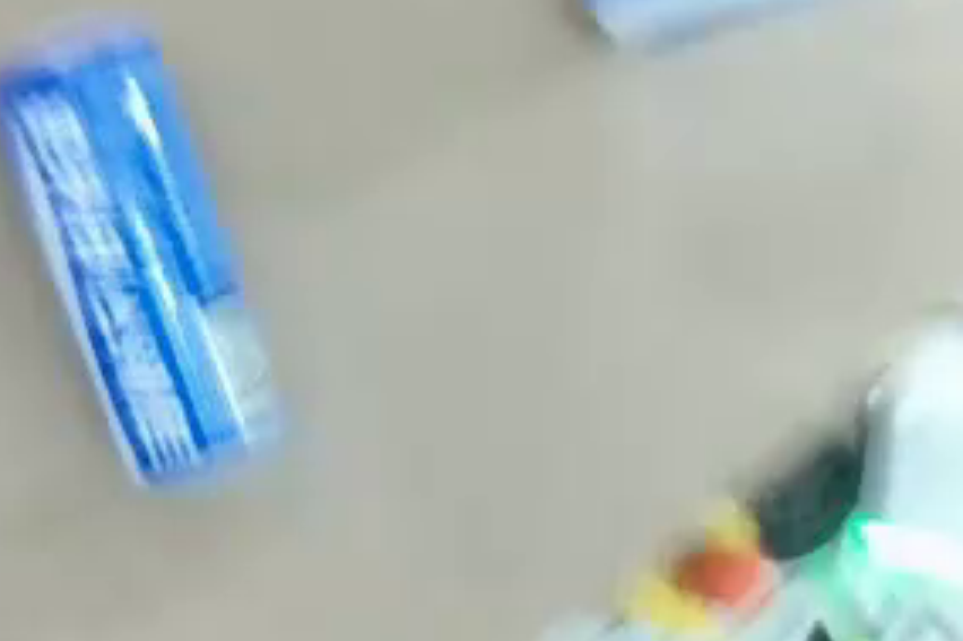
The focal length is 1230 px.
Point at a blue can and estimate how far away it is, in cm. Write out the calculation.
Location: (89, 117)
Opposite edges: (57, 284), (219, 223)
Apparent span = √((219 - 57)² + (284 - 223)²) = 173 px
Physical span ≈ 5.1 cm
Depth = focal length · physical span / apparent span = 1230 · 5.1 / 173 = 36.3 cm
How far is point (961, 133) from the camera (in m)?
0.601
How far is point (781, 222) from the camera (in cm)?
53.3
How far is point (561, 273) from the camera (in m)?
0.474
